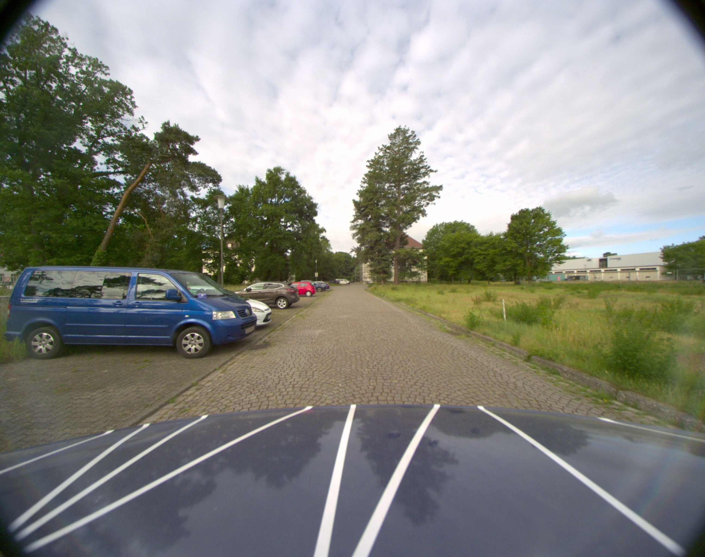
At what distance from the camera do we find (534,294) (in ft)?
65.7

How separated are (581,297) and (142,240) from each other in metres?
42.0

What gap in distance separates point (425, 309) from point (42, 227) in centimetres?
3592

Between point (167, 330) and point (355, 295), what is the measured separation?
20.2 metres

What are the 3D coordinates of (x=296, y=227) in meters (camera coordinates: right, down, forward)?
(-14.23, -13.41, 61.60)

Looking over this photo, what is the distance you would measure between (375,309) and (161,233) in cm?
2895

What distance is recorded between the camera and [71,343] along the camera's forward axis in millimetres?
5052

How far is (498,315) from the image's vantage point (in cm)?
876

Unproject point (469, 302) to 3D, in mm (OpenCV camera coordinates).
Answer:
(7169, 1333, 15370)

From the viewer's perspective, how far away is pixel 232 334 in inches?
213

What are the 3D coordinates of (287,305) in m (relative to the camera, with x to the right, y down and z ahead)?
(-3.77, 1.35, 14.04)

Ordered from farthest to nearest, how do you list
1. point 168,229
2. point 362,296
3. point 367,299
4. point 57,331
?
point 168,229 → point 362,296 → point 367,299 → point 57,331

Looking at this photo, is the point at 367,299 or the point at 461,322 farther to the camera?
the point at 367,299

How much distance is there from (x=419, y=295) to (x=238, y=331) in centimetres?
1792

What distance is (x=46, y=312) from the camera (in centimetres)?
502

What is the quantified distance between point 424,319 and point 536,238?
32.3 meters

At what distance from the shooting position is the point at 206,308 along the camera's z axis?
17.6 ft

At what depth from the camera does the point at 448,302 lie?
1590 centimetres

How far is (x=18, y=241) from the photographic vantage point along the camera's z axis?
23.5m

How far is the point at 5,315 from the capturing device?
16.5ft

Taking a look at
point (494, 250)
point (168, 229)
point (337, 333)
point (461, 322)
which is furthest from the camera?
point (494, 250)

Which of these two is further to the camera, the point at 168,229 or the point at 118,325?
the point at 168,229

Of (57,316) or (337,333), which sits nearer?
(57,316)
